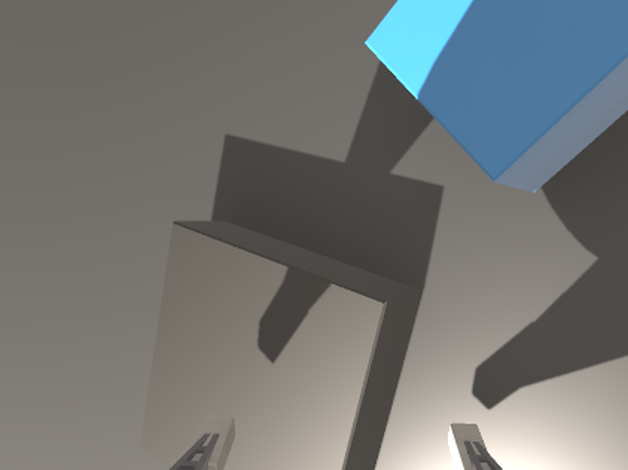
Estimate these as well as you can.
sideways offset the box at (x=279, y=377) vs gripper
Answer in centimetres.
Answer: left 2.3
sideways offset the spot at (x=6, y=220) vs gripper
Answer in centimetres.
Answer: left 22.5
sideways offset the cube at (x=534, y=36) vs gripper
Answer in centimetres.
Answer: right 4.4
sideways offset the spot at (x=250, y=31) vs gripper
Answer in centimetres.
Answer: left 4.1
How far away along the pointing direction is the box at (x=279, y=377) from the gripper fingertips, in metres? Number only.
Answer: 0.017
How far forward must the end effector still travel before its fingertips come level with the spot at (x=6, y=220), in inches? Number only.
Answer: 7.0
